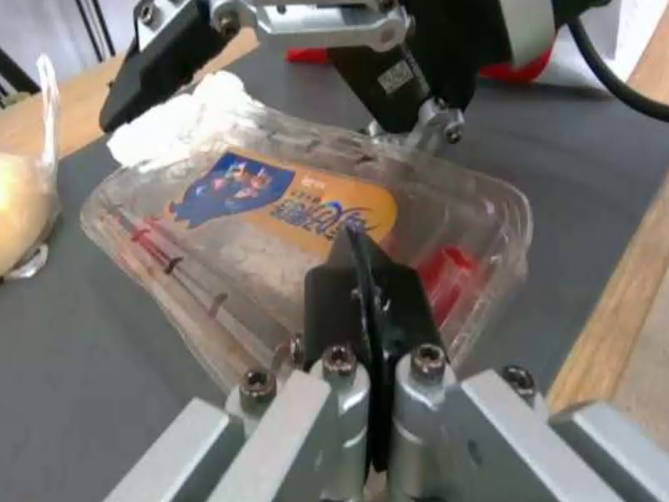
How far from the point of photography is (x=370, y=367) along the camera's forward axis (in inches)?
4.09

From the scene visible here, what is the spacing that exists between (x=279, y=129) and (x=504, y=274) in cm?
18.1

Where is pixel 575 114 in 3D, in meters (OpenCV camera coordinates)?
(0.147, -0.063, 0.253)

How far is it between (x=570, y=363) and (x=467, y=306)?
0.040 meters

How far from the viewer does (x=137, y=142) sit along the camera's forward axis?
0.276 metres

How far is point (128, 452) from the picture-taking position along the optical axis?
149 millimetres

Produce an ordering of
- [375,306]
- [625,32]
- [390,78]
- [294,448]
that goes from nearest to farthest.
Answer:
[294,448], [375,306], [390,78], [625,32]

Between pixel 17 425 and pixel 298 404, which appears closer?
pixel 298 404

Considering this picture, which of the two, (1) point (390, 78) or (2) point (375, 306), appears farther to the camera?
(1) point (390, 78)

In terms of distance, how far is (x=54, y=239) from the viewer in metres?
0.262

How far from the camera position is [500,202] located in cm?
21.4

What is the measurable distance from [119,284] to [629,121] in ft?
0.972

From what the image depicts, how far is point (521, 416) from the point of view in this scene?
0.255 feet

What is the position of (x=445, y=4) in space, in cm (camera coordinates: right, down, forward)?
(3.5, -5.8, 13.1)

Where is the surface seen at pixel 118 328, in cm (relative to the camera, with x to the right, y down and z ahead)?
(-10.6, 2.9, 19.5)

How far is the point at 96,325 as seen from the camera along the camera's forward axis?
199 millimetres

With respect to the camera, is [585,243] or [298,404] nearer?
[298,404]

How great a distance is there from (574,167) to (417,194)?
0.083 meters

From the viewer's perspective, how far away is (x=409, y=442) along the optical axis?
0.095 metres

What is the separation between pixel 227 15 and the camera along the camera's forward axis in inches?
4.12

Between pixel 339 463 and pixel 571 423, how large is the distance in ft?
0.161

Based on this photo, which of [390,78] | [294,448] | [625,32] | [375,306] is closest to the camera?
[294,448]

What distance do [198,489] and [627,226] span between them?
0.203 metres
